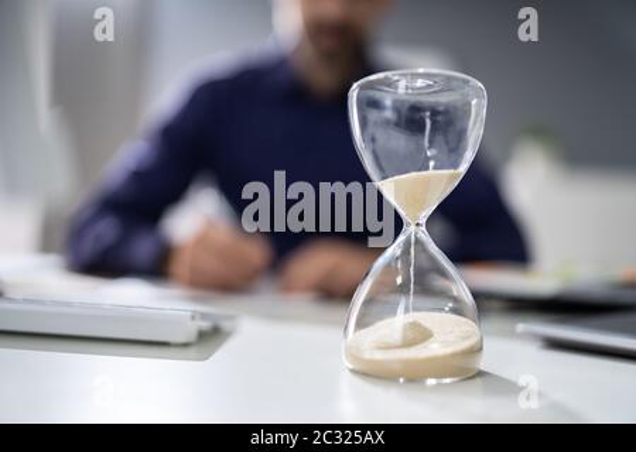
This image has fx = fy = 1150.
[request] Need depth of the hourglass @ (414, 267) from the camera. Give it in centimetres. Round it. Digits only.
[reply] 57
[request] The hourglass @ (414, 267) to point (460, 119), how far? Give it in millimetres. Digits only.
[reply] 78
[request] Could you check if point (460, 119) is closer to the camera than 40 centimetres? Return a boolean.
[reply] False
